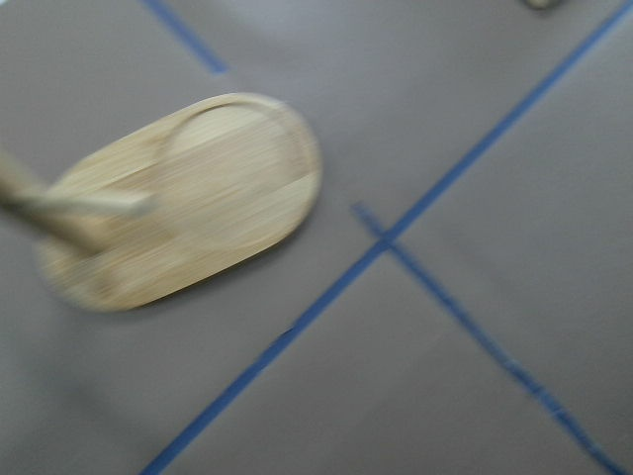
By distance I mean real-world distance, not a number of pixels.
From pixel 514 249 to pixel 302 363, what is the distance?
0.191 meters

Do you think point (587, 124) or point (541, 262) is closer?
point (541, 262)

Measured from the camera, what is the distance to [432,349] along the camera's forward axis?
1.135 ft

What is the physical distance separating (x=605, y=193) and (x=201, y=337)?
0.348 m

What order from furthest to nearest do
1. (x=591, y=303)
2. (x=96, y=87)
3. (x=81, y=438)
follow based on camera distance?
1. (x=96, y=87)
2. (x=591, y=303)
3. (x=81, y=438)

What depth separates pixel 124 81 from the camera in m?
0.393

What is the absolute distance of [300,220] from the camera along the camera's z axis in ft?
1.186

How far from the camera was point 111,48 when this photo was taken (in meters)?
0.402

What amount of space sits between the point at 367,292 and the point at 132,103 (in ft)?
0.825

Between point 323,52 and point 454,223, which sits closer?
point 454,223

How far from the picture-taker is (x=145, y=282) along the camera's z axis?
1.130ft

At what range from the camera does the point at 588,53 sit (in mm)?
416

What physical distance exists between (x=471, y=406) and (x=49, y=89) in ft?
1.391

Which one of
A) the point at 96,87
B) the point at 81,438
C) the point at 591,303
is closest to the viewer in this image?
the point at 81,438

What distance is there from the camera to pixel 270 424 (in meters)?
0.329

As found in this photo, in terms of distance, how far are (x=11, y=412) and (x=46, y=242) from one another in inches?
4.84

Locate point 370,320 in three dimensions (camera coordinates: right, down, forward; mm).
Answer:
(41, 61, 350)

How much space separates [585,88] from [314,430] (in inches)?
14.60

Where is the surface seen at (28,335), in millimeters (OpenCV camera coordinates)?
(-213, 71, 337)

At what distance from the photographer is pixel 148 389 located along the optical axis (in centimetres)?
33.1

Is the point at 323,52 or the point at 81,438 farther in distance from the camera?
the point at 323,52

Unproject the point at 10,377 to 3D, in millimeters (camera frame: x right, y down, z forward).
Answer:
(-221, 99, 330)

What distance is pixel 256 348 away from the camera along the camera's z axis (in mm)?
341
